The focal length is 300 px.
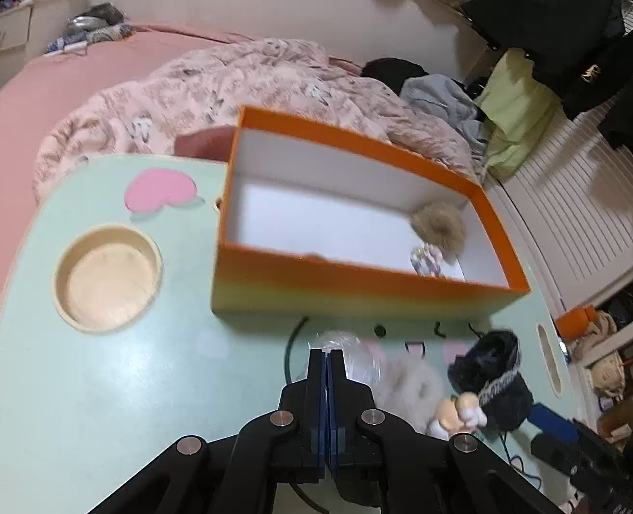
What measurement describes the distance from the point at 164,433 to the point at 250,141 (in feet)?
0.671

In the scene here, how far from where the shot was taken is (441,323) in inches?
9.17

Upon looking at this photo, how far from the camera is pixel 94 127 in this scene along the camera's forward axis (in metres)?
0.313

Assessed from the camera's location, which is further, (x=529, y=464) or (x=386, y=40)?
(x=386, y=40)

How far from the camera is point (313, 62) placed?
94.3 cm

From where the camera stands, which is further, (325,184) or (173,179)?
(325,184)

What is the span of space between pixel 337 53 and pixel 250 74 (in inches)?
32.32

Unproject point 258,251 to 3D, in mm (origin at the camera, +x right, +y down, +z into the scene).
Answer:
(-25, -2, 124)

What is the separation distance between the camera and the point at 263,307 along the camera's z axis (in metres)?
0.171

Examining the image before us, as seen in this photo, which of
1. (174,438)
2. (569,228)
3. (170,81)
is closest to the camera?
(174,438)

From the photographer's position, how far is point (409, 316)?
0.211m

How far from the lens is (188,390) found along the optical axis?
0.137m

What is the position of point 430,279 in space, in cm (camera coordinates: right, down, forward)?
(6.6, 1.2, 16.3)

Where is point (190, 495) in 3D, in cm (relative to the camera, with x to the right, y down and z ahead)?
(-2.8, 5.1, 4.4)

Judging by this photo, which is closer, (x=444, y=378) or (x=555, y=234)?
(x=444, y=378)

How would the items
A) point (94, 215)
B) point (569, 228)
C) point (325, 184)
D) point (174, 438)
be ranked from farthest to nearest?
point (569, 228) → point (325, 184) → point (94, 215) → point (174, 438)

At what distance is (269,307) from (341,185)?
0.142 m

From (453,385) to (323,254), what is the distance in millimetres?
148

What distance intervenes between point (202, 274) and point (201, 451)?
0.135 m

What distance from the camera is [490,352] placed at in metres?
0.181

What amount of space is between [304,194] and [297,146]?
46 mm

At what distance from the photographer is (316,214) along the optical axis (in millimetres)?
246

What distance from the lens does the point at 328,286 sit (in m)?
0.157
